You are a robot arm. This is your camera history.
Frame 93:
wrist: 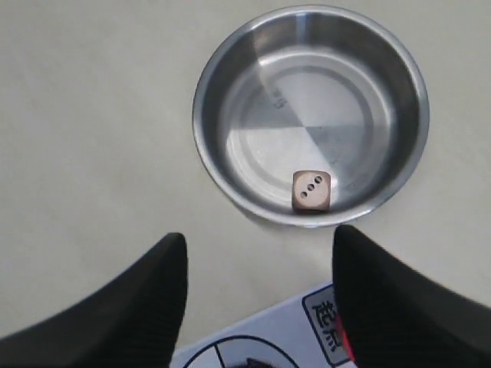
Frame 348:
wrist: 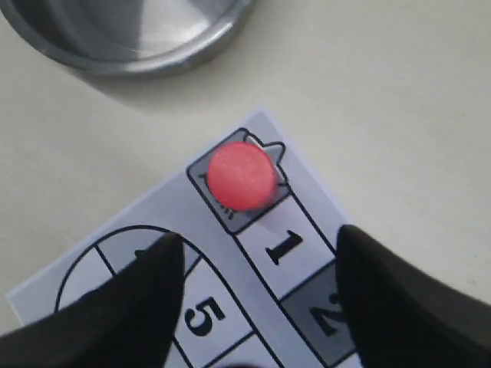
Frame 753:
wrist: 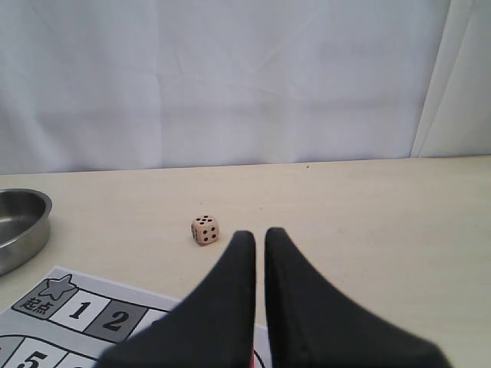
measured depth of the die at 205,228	48.8 cm
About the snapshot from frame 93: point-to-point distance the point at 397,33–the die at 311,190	17.2 cm
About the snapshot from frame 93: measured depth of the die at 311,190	28.8 cm
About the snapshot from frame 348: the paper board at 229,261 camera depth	24.0 cm
